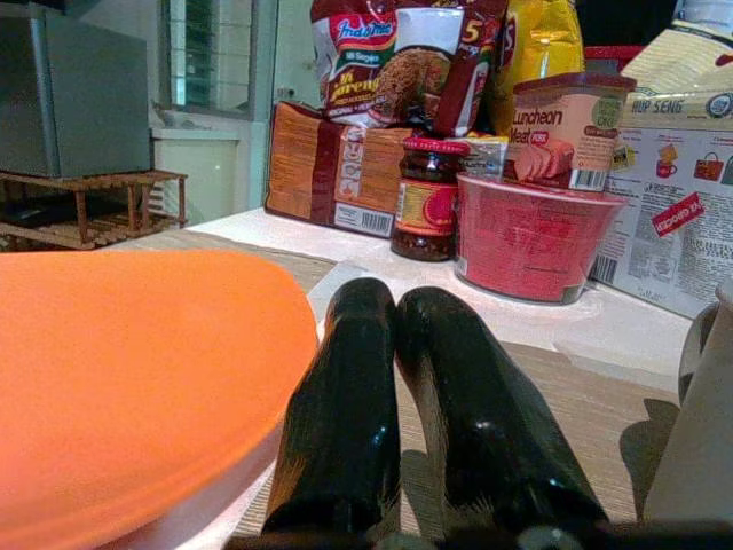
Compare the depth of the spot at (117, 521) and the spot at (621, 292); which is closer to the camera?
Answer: The spot at (117, 521) is closest.
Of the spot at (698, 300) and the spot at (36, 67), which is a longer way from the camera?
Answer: I think the spot at (36, 67).
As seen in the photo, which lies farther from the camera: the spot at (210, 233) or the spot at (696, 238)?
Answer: The spot at (210, 233) is more distant.
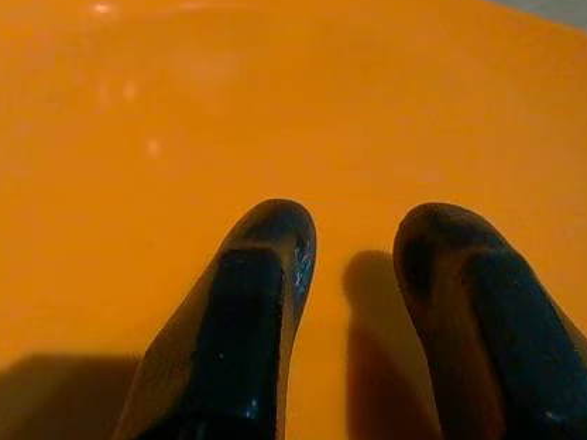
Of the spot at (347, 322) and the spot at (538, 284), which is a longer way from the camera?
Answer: I think the spot at (347, 322).
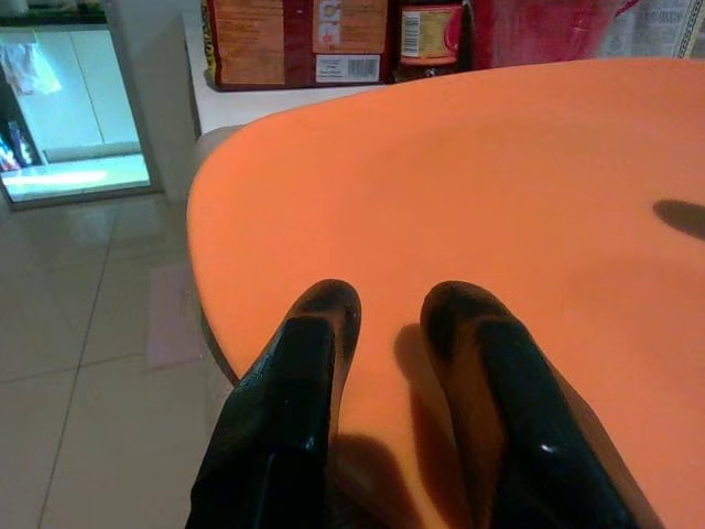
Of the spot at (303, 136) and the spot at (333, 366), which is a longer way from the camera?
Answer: I think the spot at (303, 136).
